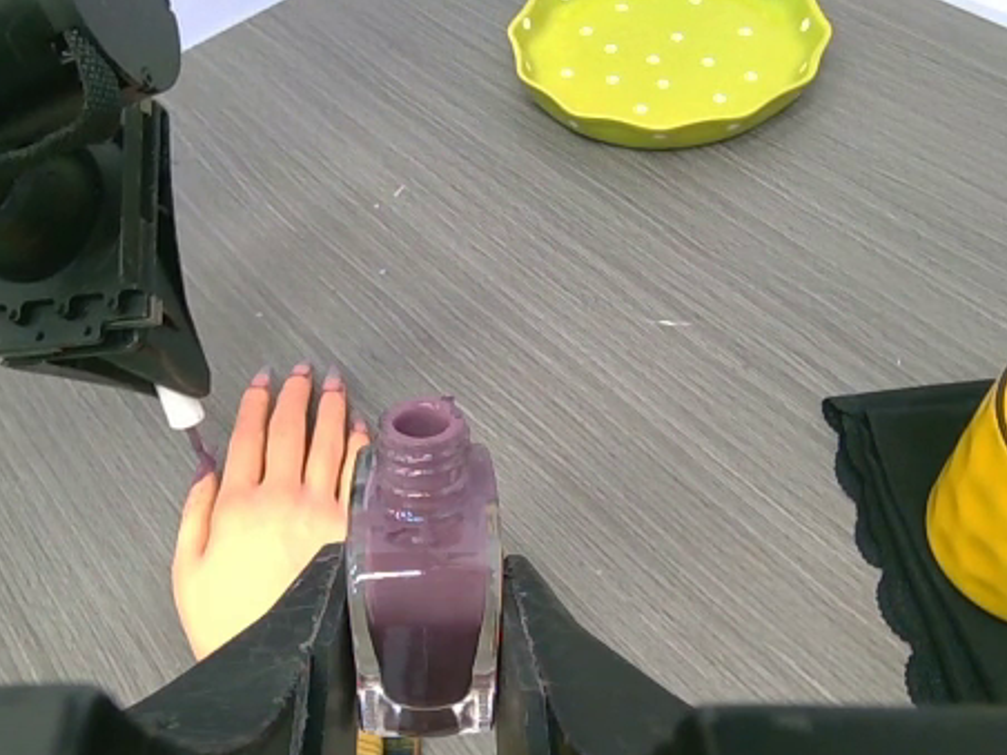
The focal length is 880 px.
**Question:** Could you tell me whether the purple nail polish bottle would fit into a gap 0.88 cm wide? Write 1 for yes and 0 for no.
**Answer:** 0

